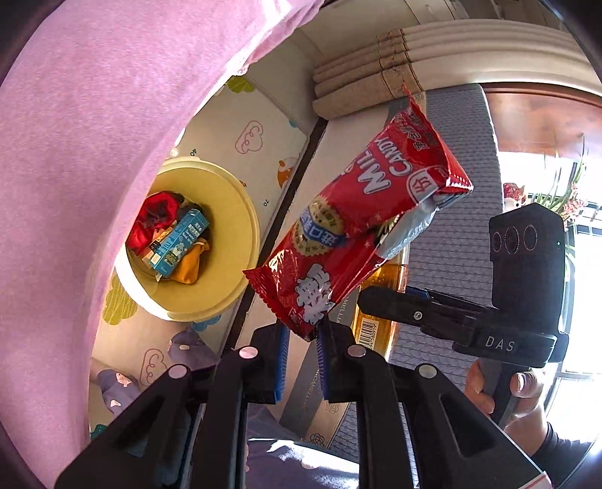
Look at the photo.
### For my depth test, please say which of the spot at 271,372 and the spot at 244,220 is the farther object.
spot at 244,220

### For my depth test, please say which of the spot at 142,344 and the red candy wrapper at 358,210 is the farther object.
spot at 142,344

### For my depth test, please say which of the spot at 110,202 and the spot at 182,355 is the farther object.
spot at 182,355

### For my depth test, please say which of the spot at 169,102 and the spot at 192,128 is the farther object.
spot at 192,128

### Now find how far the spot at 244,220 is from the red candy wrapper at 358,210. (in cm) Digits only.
40.4

